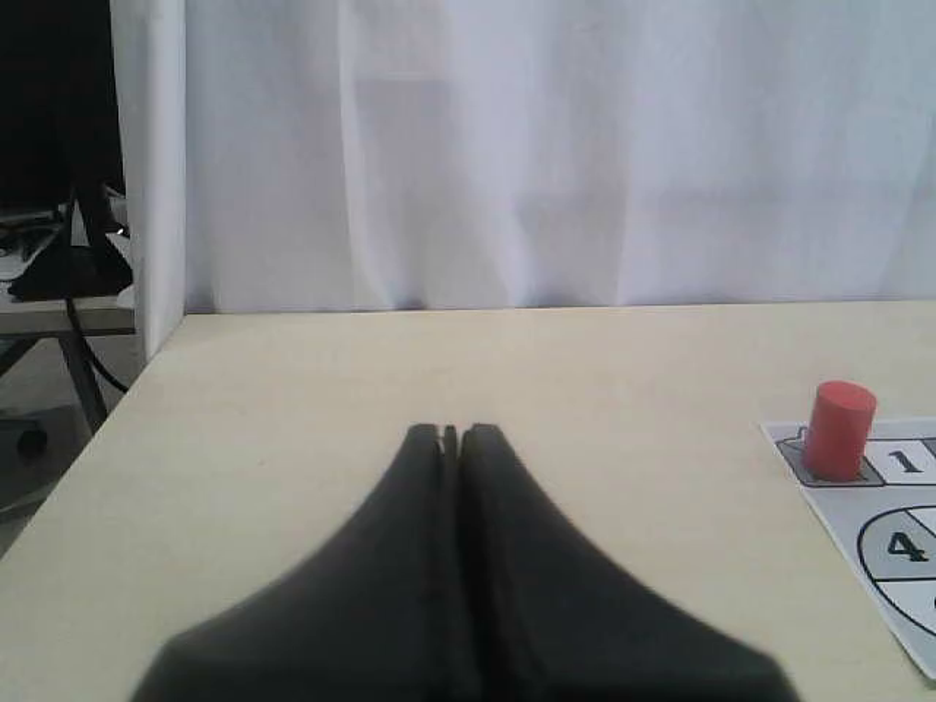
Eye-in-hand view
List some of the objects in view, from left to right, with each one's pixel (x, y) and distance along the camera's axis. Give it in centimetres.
- black monitor: [60, 133]; 73.9 cm
- white curtain: [282, 155]; 62.9 cm
- red cylinder: [843, 414]; 44.1 cm

